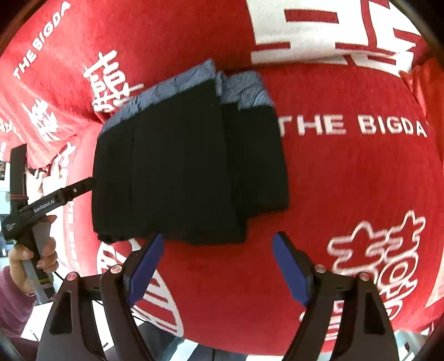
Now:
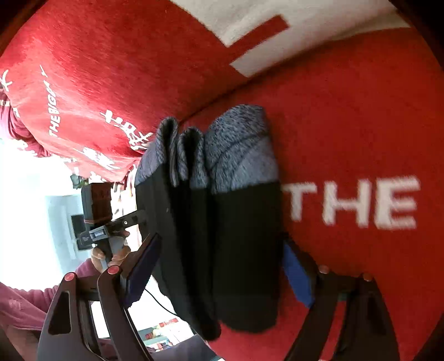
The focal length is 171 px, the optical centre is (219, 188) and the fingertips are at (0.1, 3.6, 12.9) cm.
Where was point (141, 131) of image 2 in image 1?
[130, 82]
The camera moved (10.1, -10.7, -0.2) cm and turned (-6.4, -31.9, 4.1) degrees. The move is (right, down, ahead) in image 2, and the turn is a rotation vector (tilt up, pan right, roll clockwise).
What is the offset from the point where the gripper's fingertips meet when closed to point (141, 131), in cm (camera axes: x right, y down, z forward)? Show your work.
Match in image 1: (130, 82)
Lens distortion: too large to triangulate
Depth ≈ 26.0 cm
Right of the camera ≈ -13.3 cm
Down from the camera ≈ -9.8 cm
Offset = (right, down, depth) - fingertips = (-13.3, -9.8, 26.0) - (0.1, 3.6, 12.9) = (-13.4, -13.4, 13.1) cm
Is that point where the fingertips would close? no
